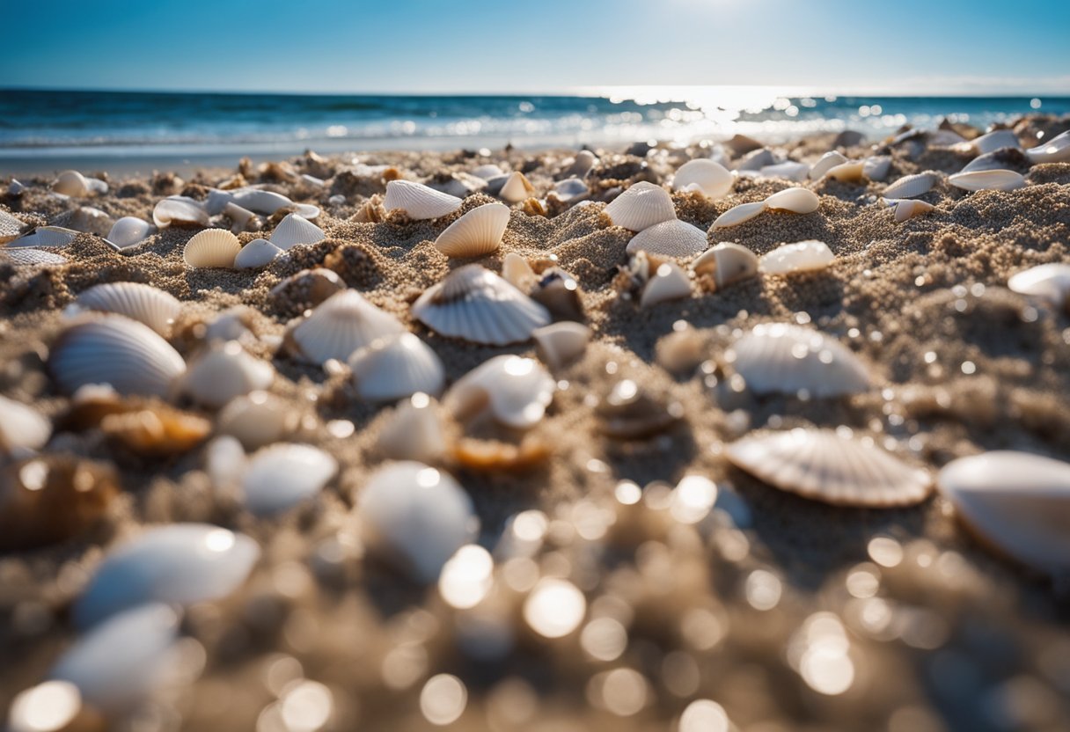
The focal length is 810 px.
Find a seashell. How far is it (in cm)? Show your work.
Location: (831, 469)
Opposite edges: (729, 448), (930, 488)
Span in pixels = sqrt((930 - 729)^2 + (488 - 448)^2) = 205 px
True span ≈ 4.2 cm
Distance = focal length * true span / span in pixels = 810 * 4.2 / 205 = 16.6 cm
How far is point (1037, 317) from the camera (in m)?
0.21
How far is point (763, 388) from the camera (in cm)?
20.0
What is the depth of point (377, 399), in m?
0.20
